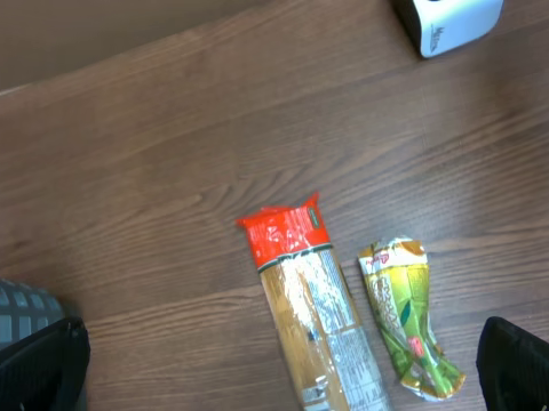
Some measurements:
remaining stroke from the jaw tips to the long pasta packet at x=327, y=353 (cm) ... 17.3
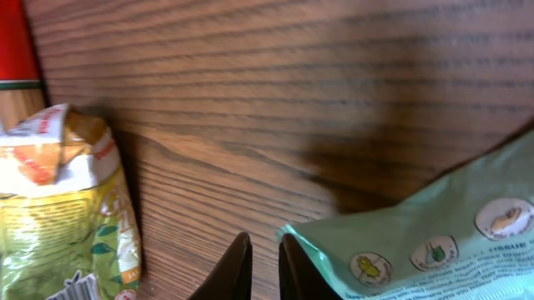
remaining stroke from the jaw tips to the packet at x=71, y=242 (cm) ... 3.2
